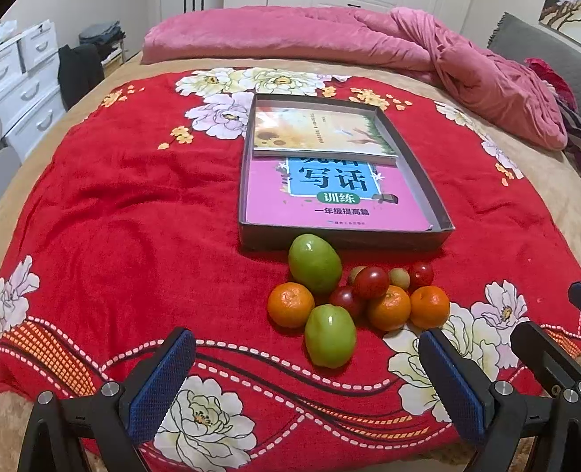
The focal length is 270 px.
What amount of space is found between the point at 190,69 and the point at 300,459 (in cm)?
79.0

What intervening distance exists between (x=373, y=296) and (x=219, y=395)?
0.147m

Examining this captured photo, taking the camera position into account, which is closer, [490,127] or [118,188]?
[118,188]

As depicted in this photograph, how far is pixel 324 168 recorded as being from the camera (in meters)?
0.340

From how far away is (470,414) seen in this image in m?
0.055

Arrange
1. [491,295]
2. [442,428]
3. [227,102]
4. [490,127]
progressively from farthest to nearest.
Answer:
[490,127] > [227,102] > [491,295] > [442,428]

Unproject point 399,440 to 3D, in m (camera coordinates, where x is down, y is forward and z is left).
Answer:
(0.175, 0.171, -0.090)

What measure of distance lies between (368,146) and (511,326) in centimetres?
30.5

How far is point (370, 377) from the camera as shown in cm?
19.4

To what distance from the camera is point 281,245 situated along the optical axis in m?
0.253

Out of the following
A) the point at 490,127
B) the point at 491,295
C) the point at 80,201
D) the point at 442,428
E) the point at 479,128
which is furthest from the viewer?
the point at 490,127

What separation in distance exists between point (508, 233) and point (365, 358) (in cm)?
29.6

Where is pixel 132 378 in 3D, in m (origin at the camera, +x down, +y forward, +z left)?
(0.046, 0.071, 0.054)

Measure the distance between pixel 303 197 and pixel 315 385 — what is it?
0.196m

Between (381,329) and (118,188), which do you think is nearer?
(381,329)

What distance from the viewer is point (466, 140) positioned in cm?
43.9

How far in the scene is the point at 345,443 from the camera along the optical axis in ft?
0.551

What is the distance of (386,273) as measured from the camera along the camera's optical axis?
0.214 metres

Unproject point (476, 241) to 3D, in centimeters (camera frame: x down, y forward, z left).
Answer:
(0.3, 28.9, -23.6)

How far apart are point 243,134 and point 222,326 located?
0.285m

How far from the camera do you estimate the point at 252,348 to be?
0.199 meters

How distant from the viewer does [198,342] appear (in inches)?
7.73

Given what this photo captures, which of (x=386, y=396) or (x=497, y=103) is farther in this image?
(x=497, y=103)
